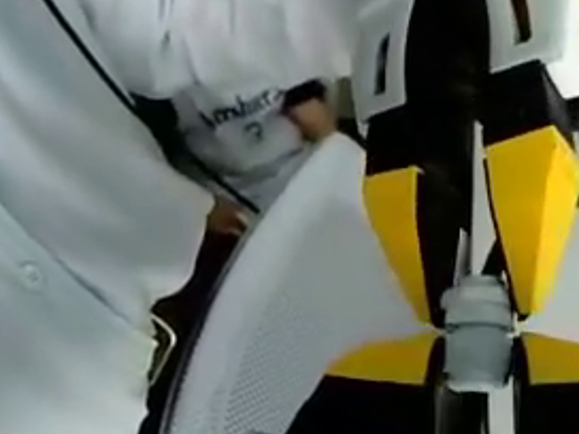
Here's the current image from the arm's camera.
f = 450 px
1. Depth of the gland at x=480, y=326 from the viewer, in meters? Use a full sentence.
From the lens, the gland at x=480, y=326 is about 0.105 meters away.
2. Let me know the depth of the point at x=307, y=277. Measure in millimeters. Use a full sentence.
The range from the camera to the point at x=307, y=277 is 326 millimeters.
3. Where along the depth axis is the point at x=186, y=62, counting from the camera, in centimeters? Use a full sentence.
The depth of the point at x=186, y=62 is 34.5 centimeters.
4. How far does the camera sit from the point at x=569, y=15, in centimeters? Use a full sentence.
In this image, the depth of the point at x=569, y=15 is roughly 10.7 centimeters.
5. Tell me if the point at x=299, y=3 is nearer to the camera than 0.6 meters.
Yes
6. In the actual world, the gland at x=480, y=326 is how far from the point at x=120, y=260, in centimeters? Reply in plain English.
Straight-line distance, the gland at x=480, y=326 to the point at x=120, y=260: 17.8 centimeters.
